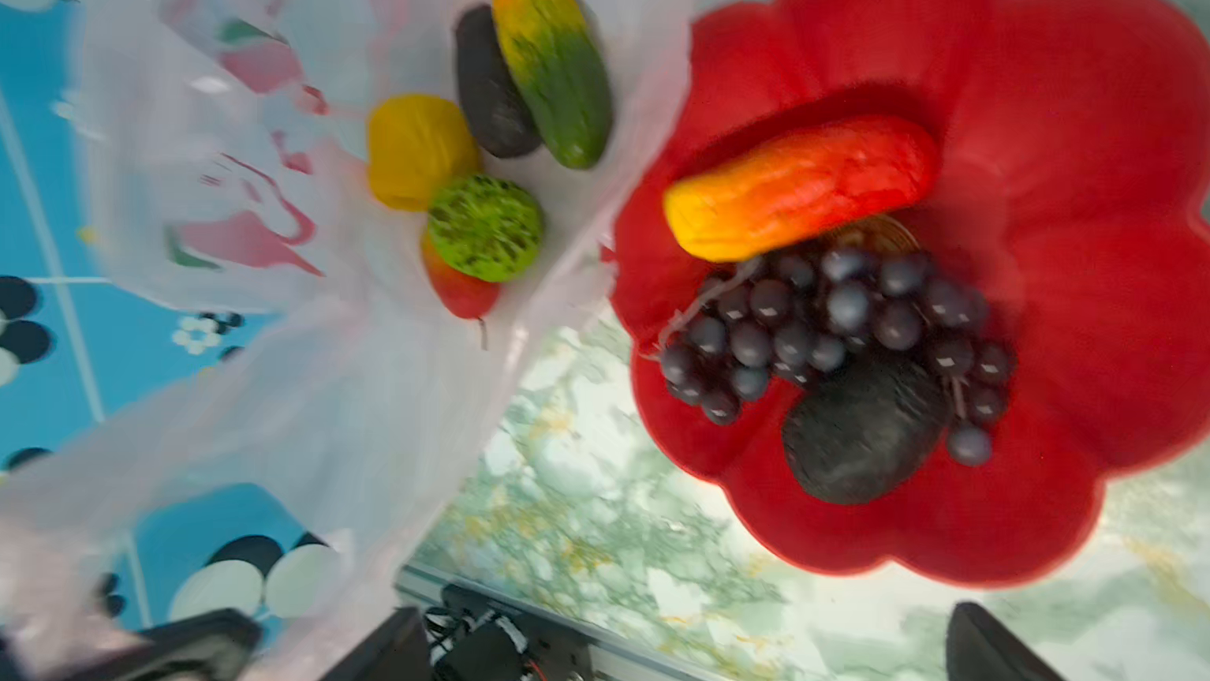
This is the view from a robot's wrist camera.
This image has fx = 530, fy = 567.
- the long green-orange fruit at (x=544, y=37) / the blackish avocado at (x=865, y=425) distance: 25.0 centimeters
- the blackish avocado at (x=865, y=425) longest dimension: 7.1 centimeters
